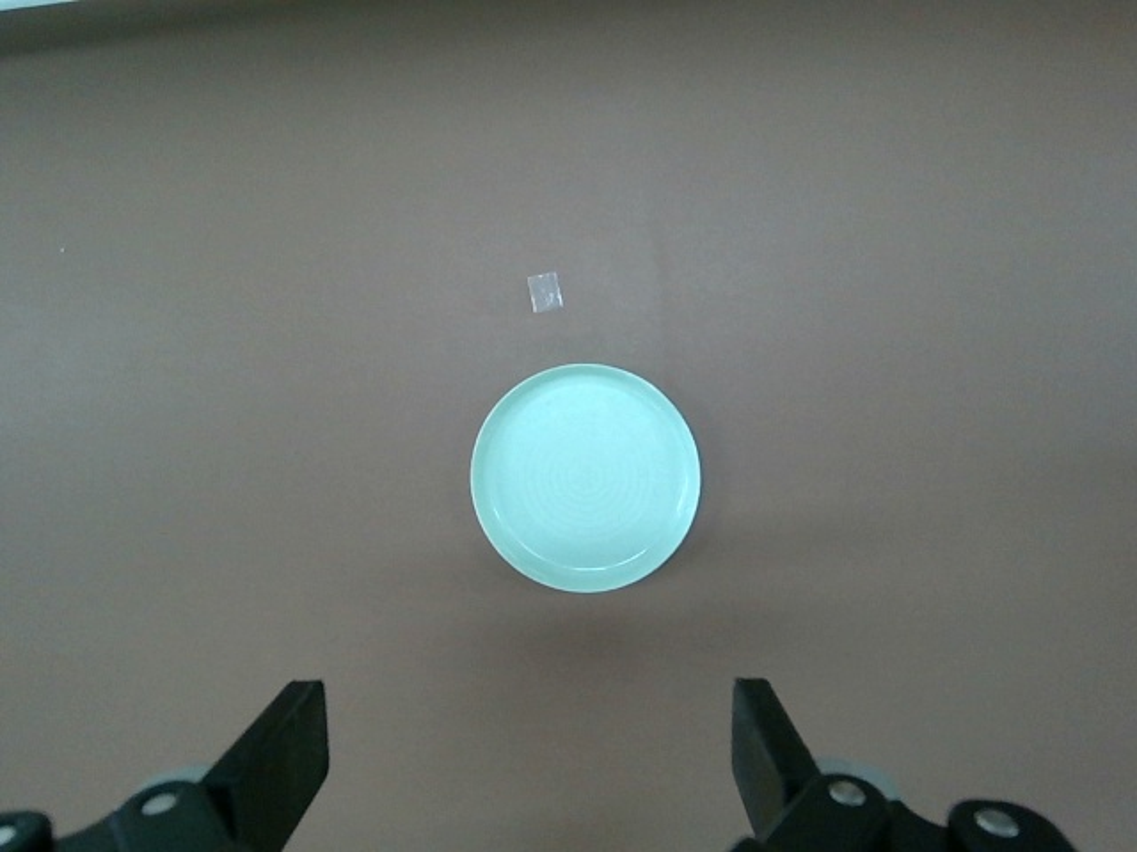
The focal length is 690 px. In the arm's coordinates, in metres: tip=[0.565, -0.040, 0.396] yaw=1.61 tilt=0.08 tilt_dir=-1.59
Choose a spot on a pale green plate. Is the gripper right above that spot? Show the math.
Pale green plate: pixel (587, 478)
Where the gripper would land: (603, 468)
Error right in the picture ≈ -0.014 m
Error up in the picture ≈ -0.007 m
Picture right, in the arm's axes = (cos(yaw), sin(yaw)) = (cos(1.61), sin(1.61)) = (-0.039, 0.999)
Picture up, in the arm's axes = (-sin(yaw), cos(yaw)) = (-0.999, -0.039)
Move = error right × picture right + error up × picture up = -0.014 × (-0.039, 0.999) + (-0.007) × (-0.999, -0.039) = (0.008, -0.014) m
New position = tip + move = (0.565, -0.040) + (0.008, -0.014) = (0.573, -0.054) m
Distance to move = √(0.008² + (-0.014)²) = 0.016 m
Lined up (within 0.02 m)? 0.016 < 0.02, so yes
